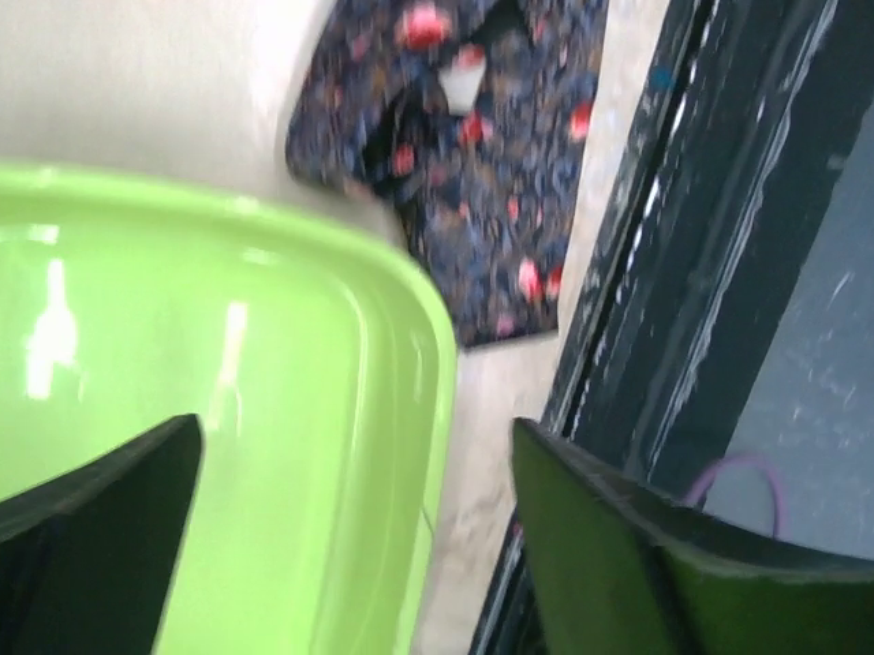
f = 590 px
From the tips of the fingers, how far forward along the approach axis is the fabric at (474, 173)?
Roughly 17.8 centimetres.
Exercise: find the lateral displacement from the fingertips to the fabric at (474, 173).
Right by 5.4 centimetres.
